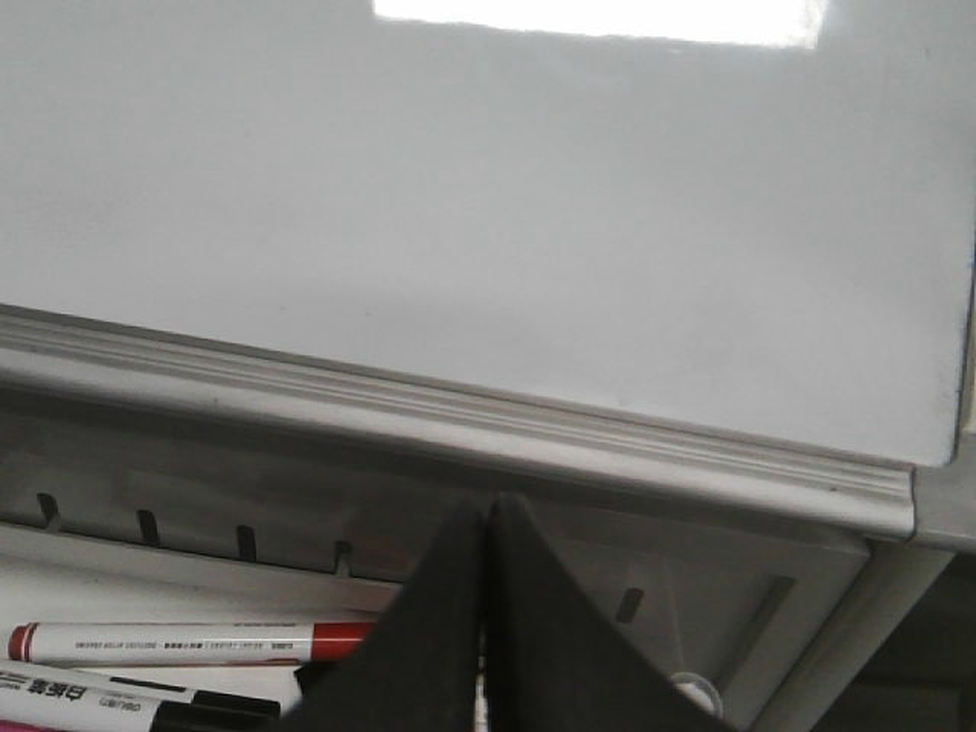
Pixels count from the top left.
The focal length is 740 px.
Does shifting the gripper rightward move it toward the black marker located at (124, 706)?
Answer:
no
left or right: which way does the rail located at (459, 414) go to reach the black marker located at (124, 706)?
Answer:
left
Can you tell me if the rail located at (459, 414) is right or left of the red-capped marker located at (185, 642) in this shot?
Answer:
right
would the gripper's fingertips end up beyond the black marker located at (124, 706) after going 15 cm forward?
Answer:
yes
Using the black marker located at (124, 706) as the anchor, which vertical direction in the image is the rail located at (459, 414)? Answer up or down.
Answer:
up
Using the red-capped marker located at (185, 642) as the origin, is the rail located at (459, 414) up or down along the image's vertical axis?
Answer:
up
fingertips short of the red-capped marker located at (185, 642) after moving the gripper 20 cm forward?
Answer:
no
